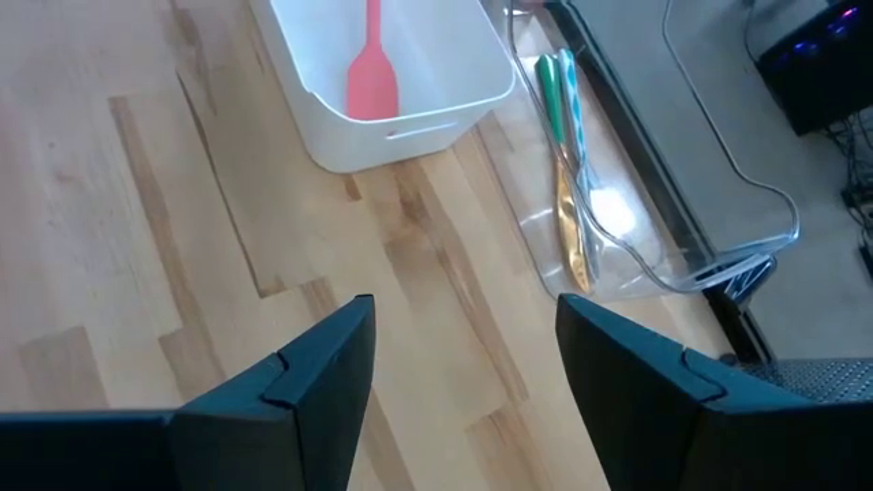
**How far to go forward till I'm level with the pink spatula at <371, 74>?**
around 25.4 cm

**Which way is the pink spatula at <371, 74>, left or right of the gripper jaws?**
left

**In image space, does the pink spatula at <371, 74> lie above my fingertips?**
yes

